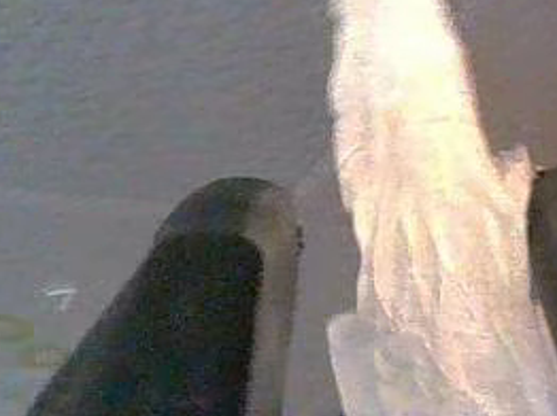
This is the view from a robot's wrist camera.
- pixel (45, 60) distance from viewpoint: 18.0 cm.
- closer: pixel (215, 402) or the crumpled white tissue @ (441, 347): Pixel (215, 402).
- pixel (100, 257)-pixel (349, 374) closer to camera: Pixel (349, 374).
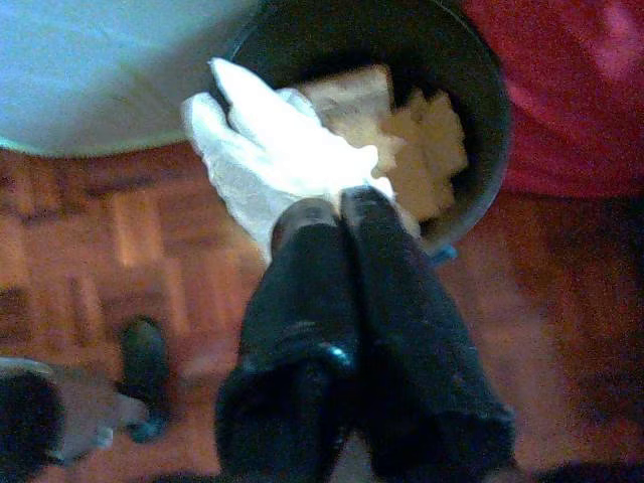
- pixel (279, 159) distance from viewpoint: 10.7 cm.
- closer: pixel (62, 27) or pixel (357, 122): Pixel (62, 27).
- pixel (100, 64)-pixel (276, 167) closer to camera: Pixel (276, 167).
